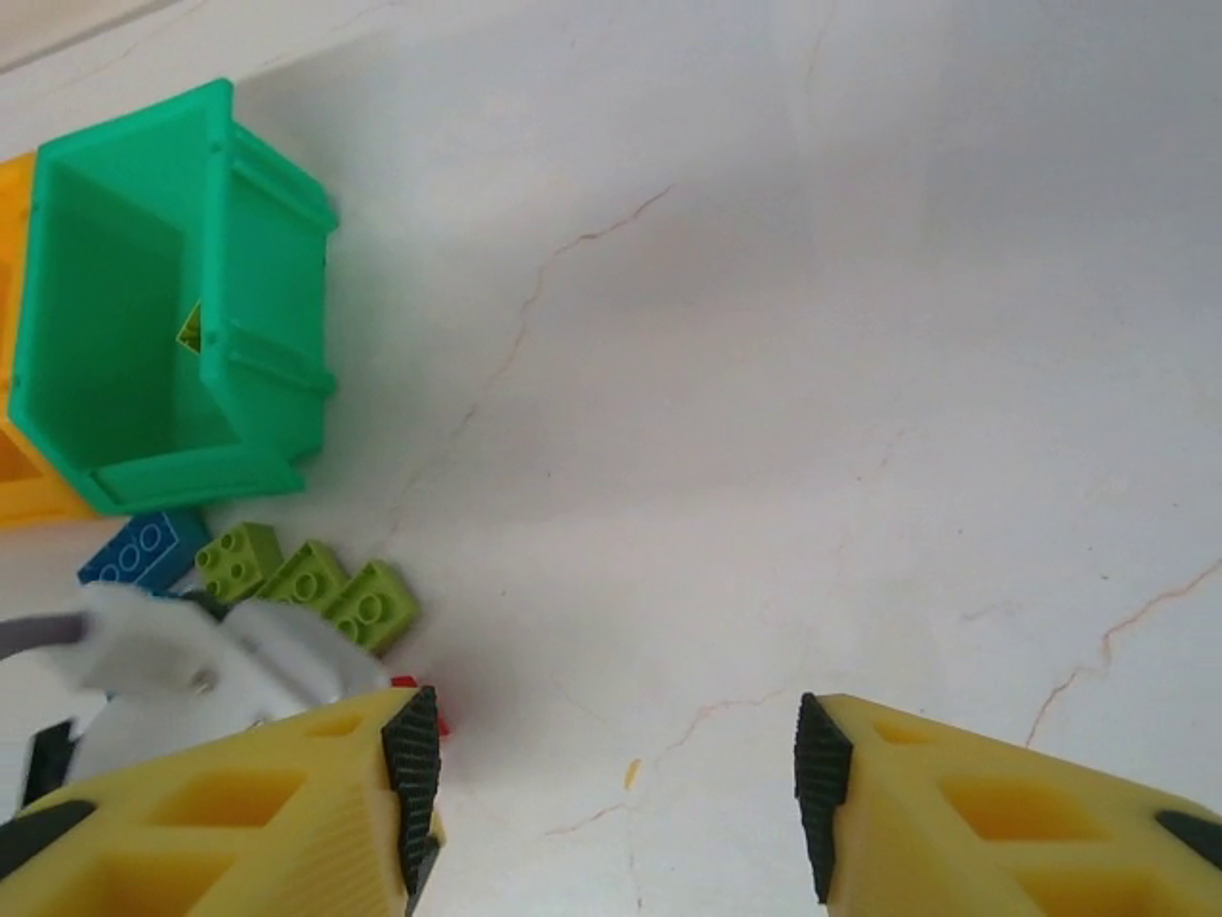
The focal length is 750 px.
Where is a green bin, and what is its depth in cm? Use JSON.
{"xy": [167, 211], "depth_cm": 41.2}
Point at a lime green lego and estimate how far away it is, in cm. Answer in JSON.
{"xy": [235, 564], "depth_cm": 35.2}
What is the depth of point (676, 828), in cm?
28.4
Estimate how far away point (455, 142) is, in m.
0.381
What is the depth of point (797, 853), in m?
0.269
